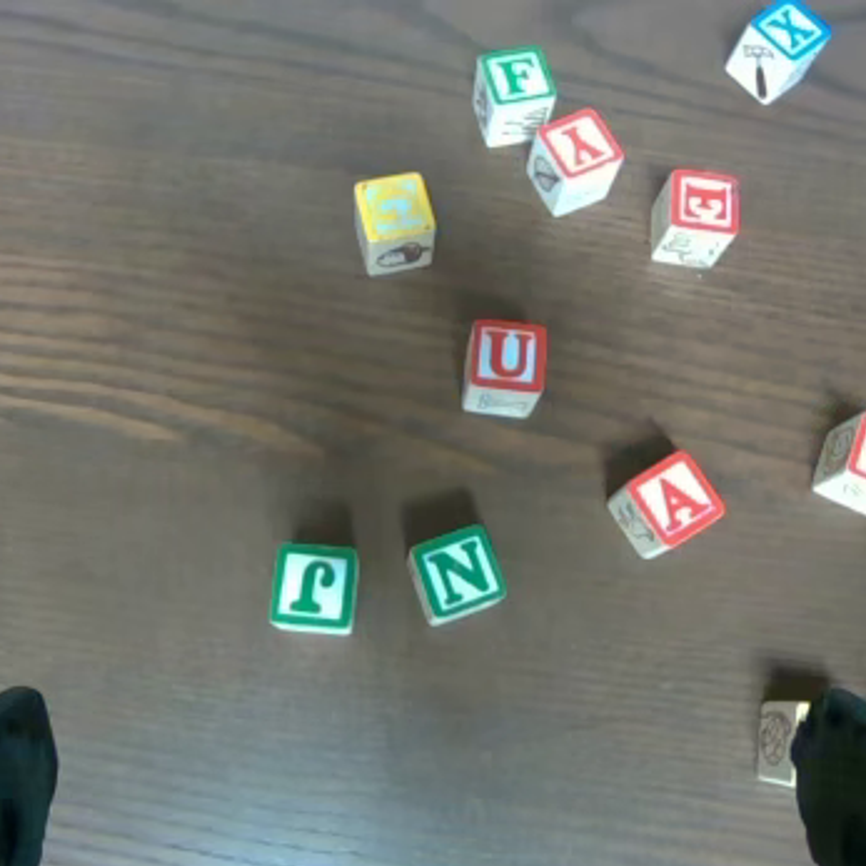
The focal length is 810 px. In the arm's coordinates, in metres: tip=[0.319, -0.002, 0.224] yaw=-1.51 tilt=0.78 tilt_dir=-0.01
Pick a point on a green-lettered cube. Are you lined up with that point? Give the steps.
Green-lettered cube: pixel (315, 572)
Going straight down, the gripper lands at: (374, 725)
Gap right in the picture ≈ -0.024 m
Gap up in the picture ≈ 0.054 m
Picture right, in the arm's axes = (cos(yaw), sin(yaw)) = (cos(-1.51), sin(-1.51)) = (0.061, -0.998)
Picture up, in the arm's axes = (-sin(yaw), cos(yaw)) = (0.998, 0.061)
Move = gap right × picture right + gap up × picture up = -0.024 × (0.061, -0.998) + 0.054 × (0.998, 0.061) = (0.052, 0.027) m
Target = tip + move = (0.319, -0.002) + (0.052, 0.027) = (0.371, 0.025) m
Distance to move = √(0.052² + 0.027²) = 0.059 m
Lined up (within 0.02 m)? 0.059 ≥ 0.02, so no
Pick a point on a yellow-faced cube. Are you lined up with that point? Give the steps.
Yellow-faced cube: pixel (393, 198)
Going straight down, the gripper lands at: (374, 725)
Gap right in the picture ≈ 0.003 m
Gap up in the picture ≈ 0.215 m
Picture right, in the arm's axes = (cos(yaw), sin(yaw)) = (cos(-1.51), sin(-1.51)) = (0.061, -0.998)
Picture up, in the arm's axes = (-sin(yaw), cos(yaw)) = (0.998, 0.061)
Move = gap right × picture right + gap up × picture up = 0.003 × (0.061, -0.998) + 0.215 × (0.998, 0.061) = (0.215, 0.010) m
Target = tip + move = (0.319, -0.002) + (0.215, 0.010) = (0.534, 0.008) m
Distance to move = √(0.215² + 0.010²) = 0.215 m
Lined up (within 0.02 m)? 0.215 ≥ 0.02, so no
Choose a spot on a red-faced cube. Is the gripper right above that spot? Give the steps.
Red-faced cube: pixel (665, 507)
Going straight down, the gripper lands at: (374, 725)
Gap right in the picture ≈ 0.110 m
Gap up in the picture ≈ 0.080 m
Picture right, in the arm's axes = (cos(yaw), sin(yaw)) = (cos(-1.51), sin(-1.51)) = (0.061, -0.998)
Picture up, in the arm's axes = (-sin(yaw), cos(yaw)) = (0.998, 0.061)
Move = gap right × picture right + gap up × picture up = 0.110 × (0.061, -0.998) + 0.080 × (0.998, 0.061) = (0.087, -0.105) m
Target = tip + move = (0.319, -0.002) + (0.087, -0.105) = (0.406, -0.107) m
Distance to move = √(0.087² + (-0.105)²) = 0.136 m
Lined up (within 0.02 m)? 0.136 ≥ 0.02, so no
